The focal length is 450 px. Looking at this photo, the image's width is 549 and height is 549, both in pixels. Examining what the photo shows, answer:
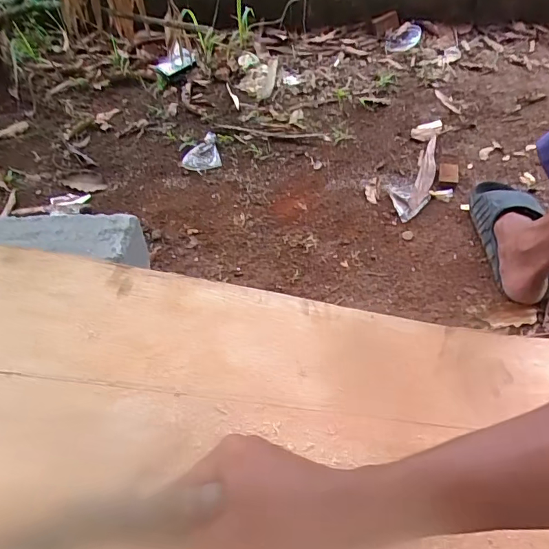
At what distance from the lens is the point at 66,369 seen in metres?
0.464

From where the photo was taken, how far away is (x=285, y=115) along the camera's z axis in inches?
45.01

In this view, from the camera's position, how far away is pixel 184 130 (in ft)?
3.706

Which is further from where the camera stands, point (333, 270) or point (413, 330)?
point (333, 270)

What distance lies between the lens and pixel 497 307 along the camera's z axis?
2.400 ft

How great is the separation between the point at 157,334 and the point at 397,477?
322 mm

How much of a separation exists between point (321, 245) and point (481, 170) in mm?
429

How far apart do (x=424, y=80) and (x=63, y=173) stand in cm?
94.9

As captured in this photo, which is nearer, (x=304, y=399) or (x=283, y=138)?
(x=304, y=399)

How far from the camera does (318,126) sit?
1.101 meters

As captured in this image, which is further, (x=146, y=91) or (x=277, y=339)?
(x=146, y=91)

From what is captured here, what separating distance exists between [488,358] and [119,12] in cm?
96.6

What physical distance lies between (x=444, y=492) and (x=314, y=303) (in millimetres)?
347

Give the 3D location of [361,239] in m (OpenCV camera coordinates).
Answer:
(0.163, -0.065, 0.852)

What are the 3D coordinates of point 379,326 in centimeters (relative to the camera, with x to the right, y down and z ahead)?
(13.8, 6.8, 59.6)

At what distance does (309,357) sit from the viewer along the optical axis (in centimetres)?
53.7

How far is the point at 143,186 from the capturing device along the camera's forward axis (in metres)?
1.003

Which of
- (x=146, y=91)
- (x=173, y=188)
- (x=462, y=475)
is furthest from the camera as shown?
(x=146, y=91)

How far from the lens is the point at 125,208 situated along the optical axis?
3.133 feet

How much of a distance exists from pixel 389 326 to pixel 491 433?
0.337 meters

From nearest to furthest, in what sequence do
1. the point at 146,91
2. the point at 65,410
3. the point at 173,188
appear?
the point at 65,410, the point at 173,188, the point at 146,91

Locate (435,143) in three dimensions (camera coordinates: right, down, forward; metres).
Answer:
(0.368, -0.299, 1.034)

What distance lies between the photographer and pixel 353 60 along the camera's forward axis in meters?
1.296
